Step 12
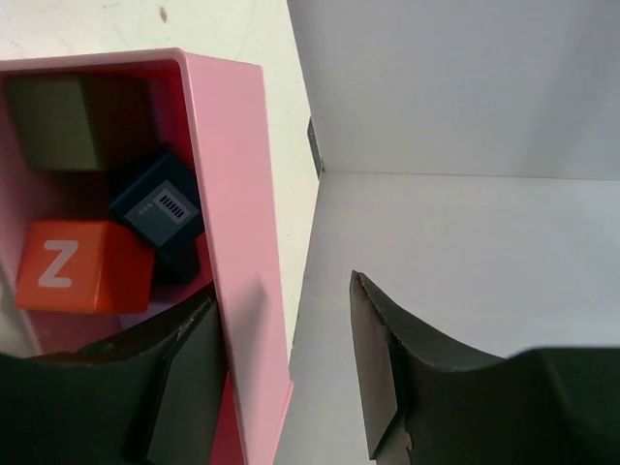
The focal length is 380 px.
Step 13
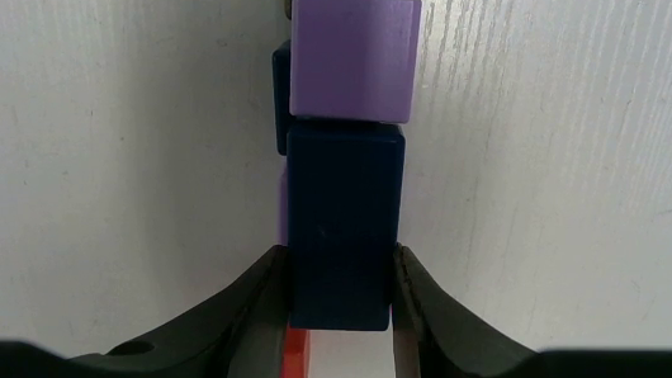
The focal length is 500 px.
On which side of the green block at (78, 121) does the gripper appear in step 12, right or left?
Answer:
right
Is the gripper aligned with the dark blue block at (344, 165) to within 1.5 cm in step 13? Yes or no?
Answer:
no
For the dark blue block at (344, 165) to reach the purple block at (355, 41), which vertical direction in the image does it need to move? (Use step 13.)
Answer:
up
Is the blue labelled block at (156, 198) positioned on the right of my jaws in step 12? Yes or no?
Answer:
no
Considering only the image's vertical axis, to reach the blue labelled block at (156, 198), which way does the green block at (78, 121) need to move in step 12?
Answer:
down
